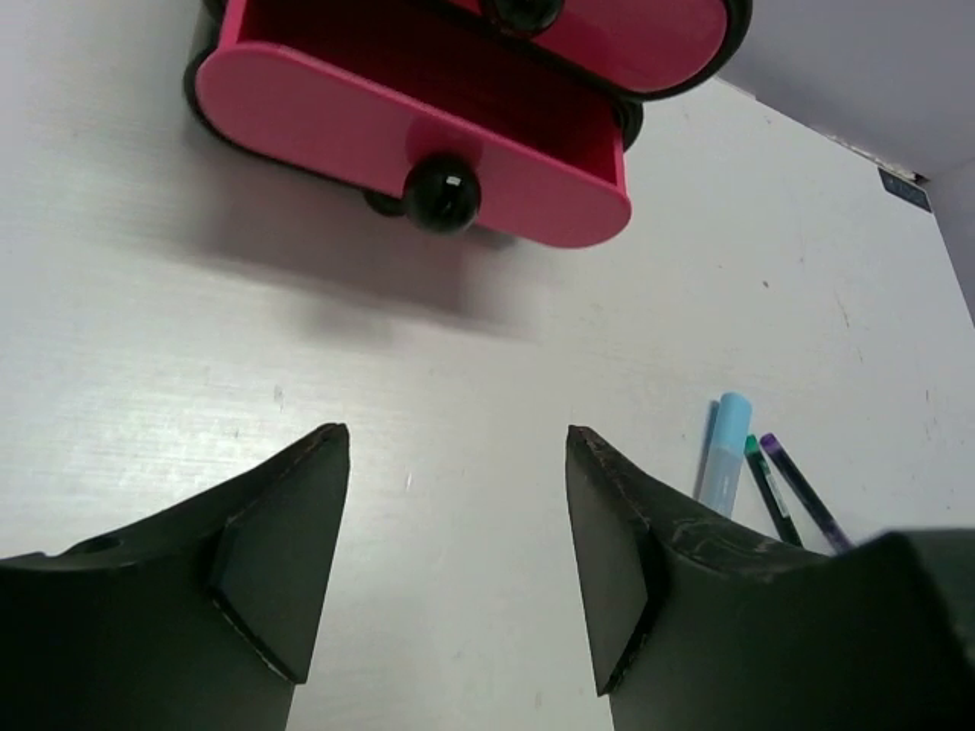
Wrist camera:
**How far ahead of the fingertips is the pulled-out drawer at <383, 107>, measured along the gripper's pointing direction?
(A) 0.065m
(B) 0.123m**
B

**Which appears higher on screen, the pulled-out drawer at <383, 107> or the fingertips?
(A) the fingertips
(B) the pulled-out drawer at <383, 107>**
B

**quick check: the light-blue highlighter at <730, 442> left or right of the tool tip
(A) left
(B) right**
B

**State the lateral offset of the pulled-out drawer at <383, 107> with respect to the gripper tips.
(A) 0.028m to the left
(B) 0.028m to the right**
A

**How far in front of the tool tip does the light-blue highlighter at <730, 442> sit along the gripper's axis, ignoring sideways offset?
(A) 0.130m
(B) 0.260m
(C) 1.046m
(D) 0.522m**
A

